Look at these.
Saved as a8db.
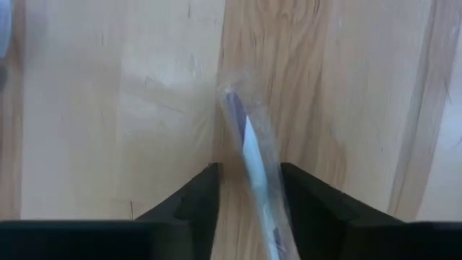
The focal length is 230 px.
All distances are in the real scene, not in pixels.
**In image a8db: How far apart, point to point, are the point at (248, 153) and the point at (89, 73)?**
Around 3.1 in

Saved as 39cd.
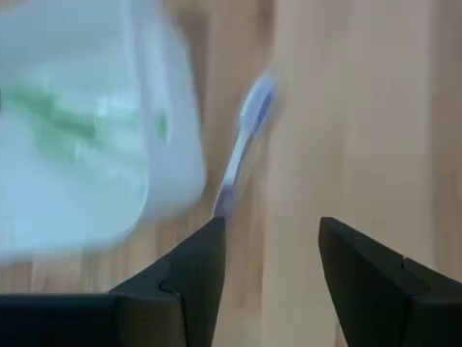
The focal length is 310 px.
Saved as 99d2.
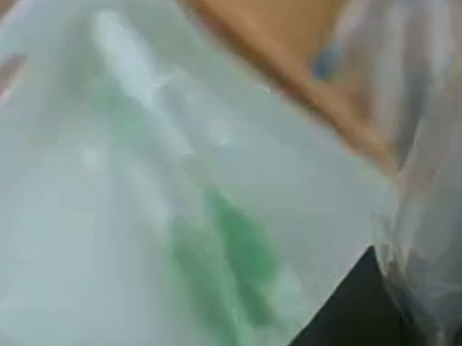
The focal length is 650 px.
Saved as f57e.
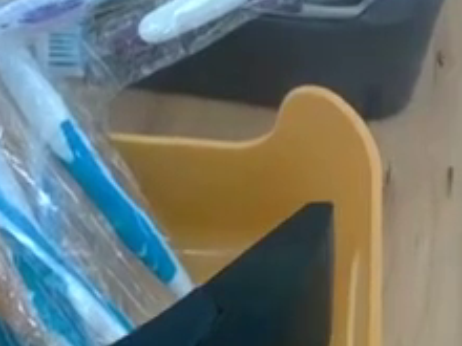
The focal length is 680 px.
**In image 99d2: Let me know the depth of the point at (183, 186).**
Around 10.3 in

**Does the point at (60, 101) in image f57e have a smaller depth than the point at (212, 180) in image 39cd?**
No

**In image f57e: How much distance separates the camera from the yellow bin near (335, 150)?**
Around 8.4 in

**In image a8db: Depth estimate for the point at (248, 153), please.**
Around 4.2 in

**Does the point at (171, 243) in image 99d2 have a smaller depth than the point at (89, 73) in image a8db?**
No

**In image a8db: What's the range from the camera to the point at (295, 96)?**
Around 4.1 in

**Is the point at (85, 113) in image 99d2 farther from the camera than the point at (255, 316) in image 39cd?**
Yes

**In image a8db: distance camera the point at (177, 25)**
Around 3.9 in

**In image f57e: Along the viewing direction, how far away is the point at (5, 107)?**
Around 9.1 in

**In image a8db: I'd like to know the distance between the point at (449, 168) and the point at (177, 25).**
Around 5.5 in

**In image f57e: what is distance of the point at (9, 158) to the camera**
Around 8.9 in

